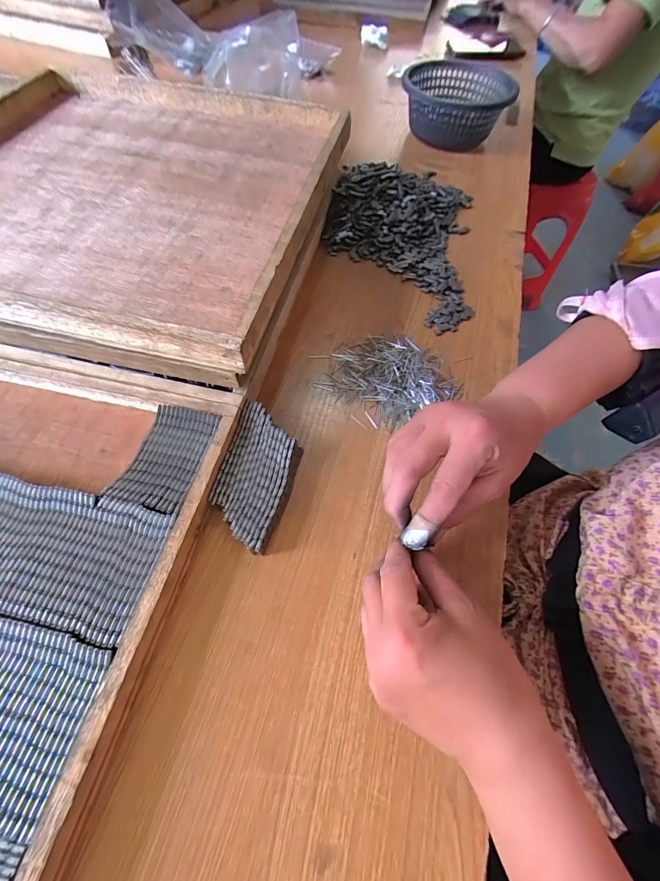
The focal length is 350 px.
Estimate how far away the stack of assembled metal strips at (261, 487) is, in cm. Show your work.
Opposite edges: (248, 402), (260, 553)
Physical size ~ 12.0 cm
Size in pixels = sqrt((260 - 248)**2 + (553 - 402)**2) = 151 px
Depth = focal length * physical size / size in pixels = 350 * 12.0 / 151 = 27.8 cm
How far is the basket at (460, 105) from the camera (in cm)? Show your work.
Opposite edges: (402, 86), (519, 86)
Physical size ~ 18.7 cm
Size in pixels = 519 - 402 = 117 px
Depth = focal length * physical size / size in pixels = 350 * 18.7 / 117 = 55.9 cm
